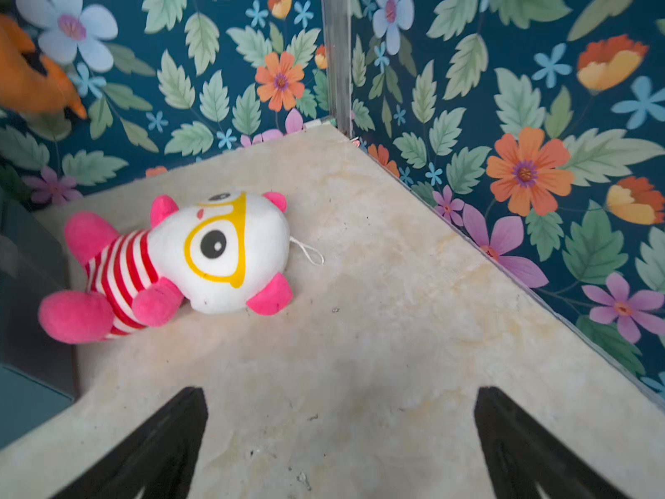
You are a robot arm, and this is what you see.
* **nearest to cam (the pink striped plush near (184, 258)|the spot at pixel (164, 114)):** the pink striped plush near (184, 258)
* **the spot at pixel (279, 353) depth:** 24.6 centimetres
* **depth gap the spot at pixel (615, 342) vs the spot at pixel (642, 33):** 9.0 centimetres
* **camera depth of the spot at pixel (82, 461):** 20.3 centimetres
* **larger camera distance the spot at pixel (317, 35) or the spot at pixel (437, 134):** the spot at pixel (317, 35)
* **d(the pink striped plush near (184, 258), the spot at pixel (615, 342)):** 41.6 centimetres
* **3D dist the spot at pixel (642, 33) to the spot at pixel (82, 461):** 48.5 centimetres
